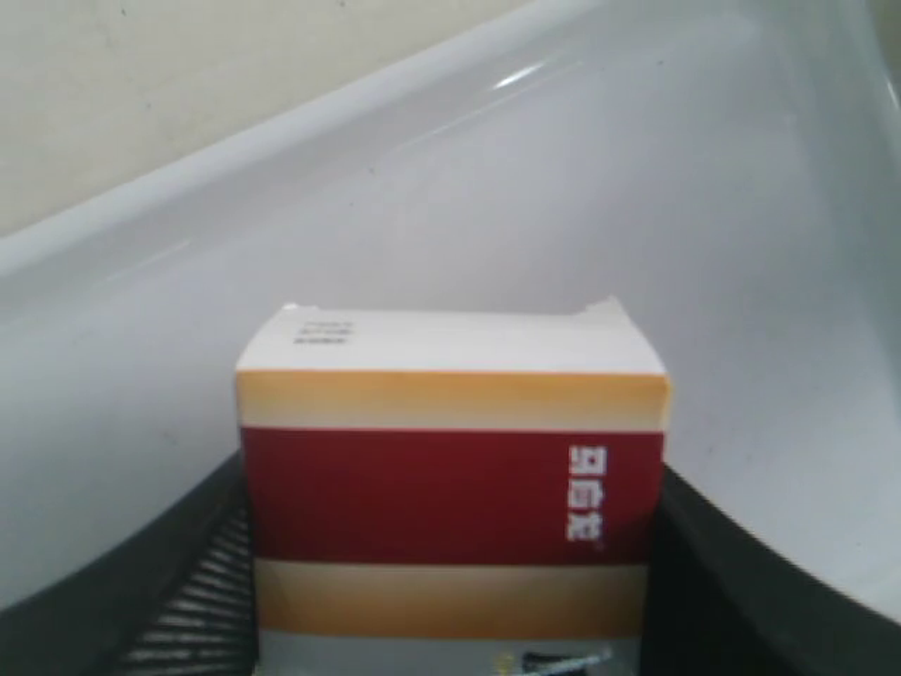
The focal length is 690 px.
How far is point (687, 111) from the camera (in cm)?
17.3
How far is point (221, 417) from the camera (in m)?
0.161
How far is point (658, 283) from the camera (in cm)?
17.6
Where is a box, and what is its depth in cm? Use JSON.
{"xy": [455, 471], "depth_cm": 9.1}
